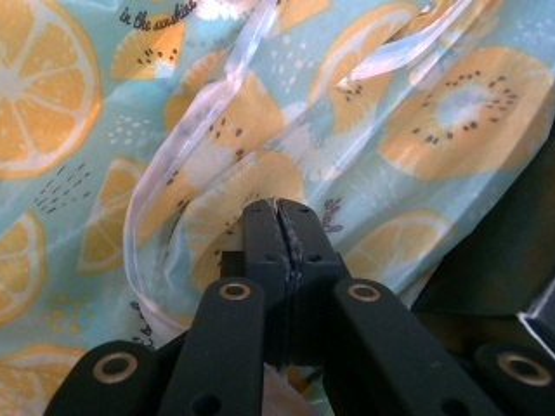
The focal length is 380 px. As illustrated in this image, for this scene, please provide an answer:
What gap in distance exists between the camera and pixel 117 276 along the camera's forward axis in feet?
0.293

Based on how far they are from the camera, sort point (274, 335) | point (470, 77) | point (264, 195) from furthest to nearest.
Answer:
point (470, 77), point (264, 195), point (274, 335)

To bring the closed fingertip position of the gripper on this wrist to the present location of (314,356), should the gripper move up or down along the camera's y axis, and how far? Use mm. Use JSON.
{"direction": "down", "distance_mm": 23}

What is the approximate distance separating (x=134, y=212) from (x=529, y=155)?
11.4 cm

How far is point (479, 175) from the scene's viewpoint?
0.111 meters

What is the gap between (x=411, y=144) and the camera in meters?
0.113

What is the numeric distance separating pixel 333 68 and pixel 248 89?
2.8cm

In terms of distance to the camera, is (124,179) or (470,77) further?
(470,77)

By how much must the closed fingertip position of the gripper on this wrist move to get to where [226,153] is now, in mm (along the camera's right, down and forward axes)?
(-12, -22, -17)

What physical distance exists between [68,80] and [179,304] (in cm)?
7.2

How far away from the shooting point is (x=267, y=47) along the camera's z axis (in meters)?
0.100

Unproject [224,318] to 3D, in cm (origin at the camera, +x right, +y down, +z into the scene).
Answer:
(-0.9, 1.8, 6.2)

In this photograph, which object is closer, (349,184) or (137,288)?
(137,288)

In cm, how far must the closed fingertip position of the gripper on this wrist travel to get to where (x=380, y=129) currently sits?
4.4

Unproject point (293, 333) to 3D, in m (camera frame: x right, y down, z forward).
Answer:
(0.003, 0.026, 0.078)

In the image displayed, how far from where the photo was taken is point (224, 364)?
5.3 cm

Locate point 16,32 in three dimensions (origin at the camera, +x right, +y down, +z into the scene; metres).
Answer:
(-0.069, -0.047, 0.093)

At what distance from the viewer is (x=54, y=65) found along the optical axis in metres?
0.100

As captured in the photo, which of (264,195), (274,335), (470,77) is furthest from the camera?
(470,77)

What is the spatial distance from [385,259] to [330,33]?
63mm

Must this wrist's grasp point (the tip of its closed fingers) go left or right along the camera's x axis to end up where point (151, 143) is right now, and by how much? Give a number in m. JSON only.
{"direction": "left", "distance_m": 0.031}

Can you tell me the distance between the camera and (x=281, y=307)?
7.7 cm

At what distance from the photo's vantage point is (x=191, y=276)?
3.62 inches

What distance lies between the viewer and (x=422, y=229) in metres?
0.106

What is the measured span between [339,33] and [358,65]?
1.2 centimetres

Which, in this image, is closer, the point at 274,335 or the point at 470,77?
the point at 274,335

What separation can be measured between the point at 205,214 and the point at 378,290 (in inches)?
1.79
